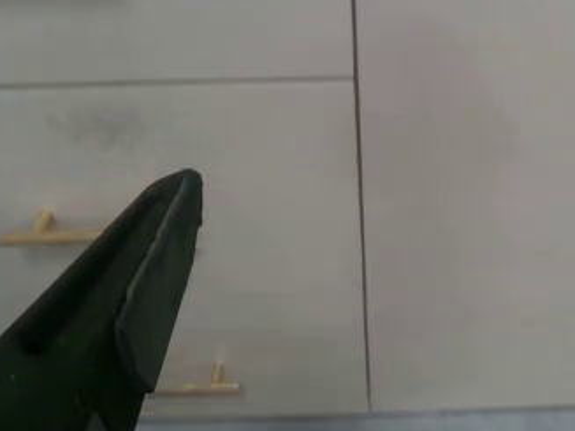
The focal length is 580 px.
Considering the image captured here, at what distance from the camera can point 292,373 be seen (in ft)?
2.253

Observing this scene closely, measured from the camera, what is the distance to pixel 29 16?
0.374 m

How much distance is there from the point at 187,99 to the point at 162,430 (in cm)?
52.0

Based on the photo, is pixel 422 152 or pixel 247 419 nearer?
pixel 422 152

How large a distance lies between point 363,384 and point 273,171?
0.359 meters

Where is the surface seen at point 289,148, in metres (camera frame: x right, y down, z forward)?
(0.002, -0.051, 0.435)

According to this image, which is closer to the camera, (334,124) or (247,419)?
(334,124)

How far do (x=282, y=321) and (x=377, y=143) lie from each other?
0.841 feet

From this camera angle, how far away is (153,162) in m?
0.456

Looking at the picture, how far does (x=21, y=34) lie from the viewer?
383mm

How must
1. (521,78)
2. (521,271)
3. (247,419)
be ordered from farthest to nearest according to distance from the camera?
(247,419) → (521,271) → (521,78)

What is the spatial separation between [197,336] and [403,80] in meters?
0.377

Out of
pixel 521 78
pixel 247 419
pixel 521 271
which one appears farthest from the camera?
pixel 247 419

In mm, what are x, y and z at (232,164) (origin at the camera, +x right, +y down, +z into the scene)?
(-40, -40, 451)

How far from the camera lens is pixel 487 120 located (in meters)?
0.402

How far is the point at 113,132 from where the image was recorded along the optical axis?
1.433 ft

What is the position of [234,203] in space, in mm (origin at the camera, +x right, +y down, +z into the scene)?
(-42, -11, 482)

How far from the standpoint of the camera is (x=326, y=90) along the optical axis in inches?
15.50

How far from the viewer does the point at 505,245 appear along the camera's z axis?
0.501 meters

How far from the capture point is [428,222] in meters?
0.486

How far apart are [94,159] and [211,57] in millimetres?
134

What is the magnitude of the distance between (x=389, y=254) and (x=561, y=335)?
248 mm
